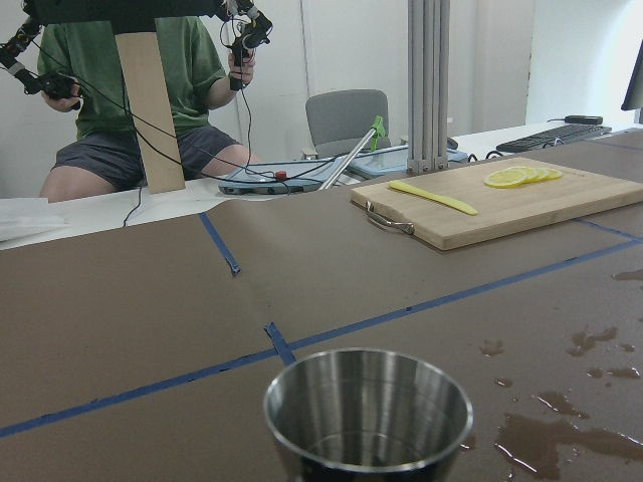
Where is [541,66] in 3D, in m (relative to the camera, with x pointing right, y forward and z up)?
(1.138, 2.423, 0.920)

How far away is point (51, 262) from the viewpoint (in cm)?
56.7

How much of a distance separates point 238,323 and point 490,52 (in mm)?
2649

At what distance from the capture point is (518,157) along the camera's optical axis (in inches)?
34.49

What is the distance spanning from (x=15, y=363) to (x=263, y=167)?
988 mm

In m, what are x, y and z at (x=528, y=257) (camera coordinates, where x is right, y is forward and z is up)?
(0.211, 0.476, -0.014)

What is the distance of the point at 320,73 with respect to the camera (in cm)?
266.0

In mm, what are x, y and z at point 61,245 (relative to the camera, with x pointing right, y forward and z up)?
(-347, 622, -3)

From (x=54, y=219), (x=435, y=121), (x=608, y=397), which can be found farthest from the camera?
(x=54, y=219)

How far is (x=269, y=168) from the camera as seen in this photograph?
128.7 centimetres

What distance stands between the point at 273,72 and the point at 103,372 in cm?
244.7

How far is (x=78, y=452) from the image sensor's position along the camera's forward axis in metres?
0.28

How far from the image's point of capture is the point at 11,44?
45.48 inches

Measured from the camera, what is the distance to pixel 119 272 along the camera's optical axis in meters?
0.52

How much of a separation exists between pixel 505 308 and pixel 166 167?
3.437 feet

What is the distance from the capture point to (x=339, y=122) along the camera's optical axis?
2.42 meters

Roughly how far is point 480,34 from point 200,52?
173.2 cm

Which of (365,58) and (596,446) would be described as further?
(365,58)

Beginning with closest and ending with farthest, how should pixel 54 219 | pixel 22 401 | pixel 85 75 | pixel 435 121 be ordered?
pixel 22 401 < pixel 435 121 < pixel 54 219 < pixel 85 75

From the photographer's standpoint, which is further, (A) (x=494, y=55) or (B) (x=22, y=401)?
(A) (x=494, y=55)

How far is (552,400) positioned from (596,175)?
495mm

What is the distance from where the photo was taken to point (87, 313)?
44.0 centimetres

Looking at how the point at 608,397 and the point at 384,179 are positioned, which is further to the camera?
the point at 384,179
